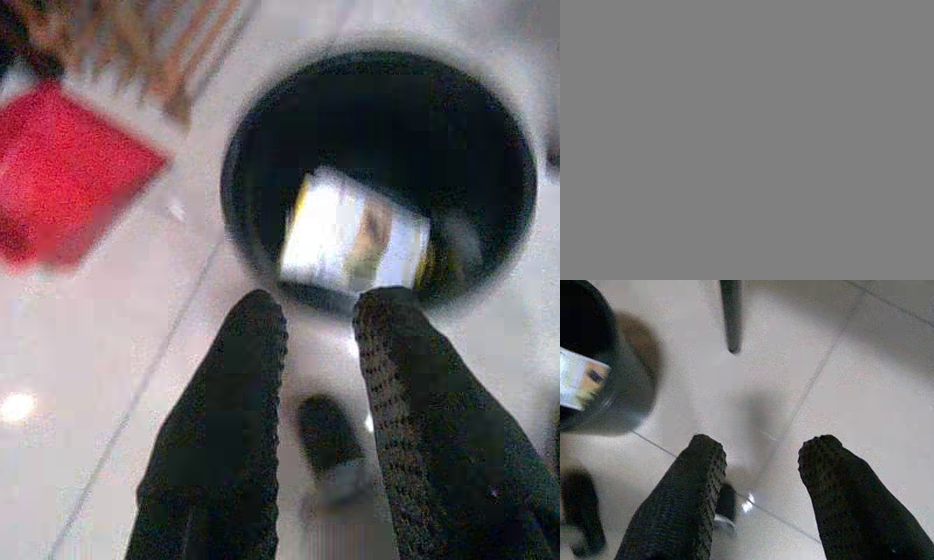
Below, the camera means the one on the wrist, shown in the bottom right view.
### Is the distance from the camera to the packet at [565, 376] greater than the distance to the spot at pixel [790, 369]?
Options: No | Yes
No

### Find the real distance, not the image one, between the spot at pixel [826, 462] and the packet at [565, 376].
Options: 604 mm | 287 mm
604 mm

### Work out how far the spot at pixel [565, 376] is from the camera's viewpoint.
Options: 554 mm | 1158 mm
554 mm

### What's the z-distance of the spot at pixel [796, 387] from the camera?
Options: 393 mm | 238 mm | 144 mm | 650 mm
650 mm

